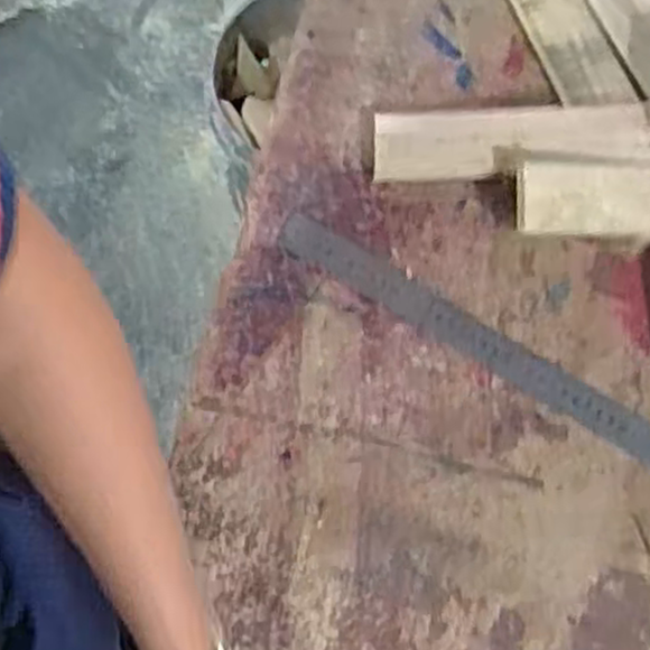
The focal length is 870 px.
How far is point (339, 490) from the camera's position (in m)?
0.61

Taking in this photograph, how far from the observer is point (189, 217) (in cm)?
144.5

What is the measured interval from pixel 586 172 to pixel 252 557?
0.36 metres

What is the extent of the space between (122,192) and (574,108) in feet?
3.17

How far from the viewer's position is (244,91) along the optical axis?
124.2cm

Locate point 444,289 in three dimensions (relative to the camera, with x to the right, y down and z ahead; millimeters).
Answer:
(88, -23, 659)

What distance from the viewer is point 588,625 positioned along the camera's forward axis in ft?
1.92

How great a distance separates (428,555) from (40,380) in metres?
0.31

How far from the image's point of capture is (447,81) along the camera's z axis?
0.70m

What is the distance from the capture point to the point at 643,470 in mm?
615

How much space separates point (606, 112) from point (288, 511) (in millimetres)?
367

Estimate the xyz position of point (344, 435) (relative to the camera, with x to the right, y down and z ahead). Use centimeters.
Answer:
(1.4, 8.2, 62.2)

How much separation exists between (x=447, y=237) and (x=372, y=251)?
5.7 centimetres

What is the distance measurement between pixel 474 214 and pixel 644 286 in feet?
0.44

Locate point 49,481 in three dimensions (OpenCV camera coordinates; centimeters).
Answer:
(-13.7, 7.9, 41.9)

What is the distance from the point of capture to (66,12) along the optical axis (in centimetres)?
156.1

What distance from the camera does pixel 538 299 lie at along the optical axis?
0.64 metres

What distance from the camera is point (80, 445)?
0.43 metres
